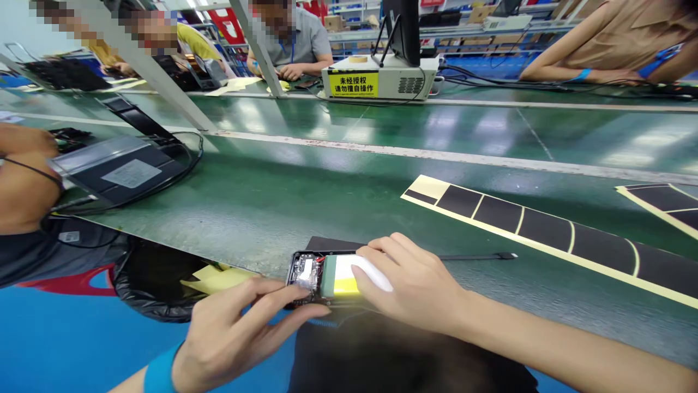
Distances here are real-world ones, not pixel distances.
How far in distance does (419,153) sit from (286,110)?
85.0 cm

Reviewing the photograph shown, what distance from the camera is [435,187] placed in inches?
13.71

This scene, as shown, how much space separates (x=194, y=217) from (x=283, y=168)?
22.5cm

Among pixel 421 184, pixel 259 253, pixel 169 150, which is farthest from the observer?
pixel 169 150

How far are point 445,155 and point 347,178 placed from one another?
0.256 meters

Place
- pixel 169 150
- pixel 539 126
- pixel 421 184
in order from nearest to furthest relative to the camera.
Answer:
pixel 421 184 < pixel 169 150 < pixel 539 126

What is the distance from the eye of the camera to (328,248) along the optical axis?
273mm

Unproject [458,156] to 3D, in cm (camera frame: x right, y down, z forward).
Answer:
(27.0, -12.9, 41.4)

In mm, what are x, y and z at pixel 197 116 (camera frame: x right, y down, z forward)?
(-479, -336, 538)

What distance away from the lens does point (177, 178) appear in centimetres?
43.4

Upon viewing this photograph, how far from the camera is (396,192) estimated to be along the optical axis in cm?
34.4

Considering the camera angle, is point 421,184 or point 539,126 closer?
point 421,184

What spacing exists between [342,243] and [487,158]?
43.1 centimetres

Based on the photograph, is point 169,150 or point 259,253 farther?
point 169,150

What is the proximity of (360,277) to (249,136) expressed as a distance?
0.640 meters

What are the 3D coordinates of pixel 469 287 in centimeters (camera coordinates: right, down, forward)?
(15.9, 15.9, 22.3)

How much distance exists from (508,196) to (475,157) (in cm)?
15.2

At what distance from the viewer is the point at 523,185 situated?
0.344 meters

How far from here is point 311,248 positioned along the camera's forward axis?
0.900 feet

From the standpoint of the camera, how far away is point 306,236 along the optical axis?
0.944ft

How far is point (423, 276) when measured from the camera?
0.497 ft

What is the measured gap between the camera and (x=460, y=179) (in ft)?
1.206
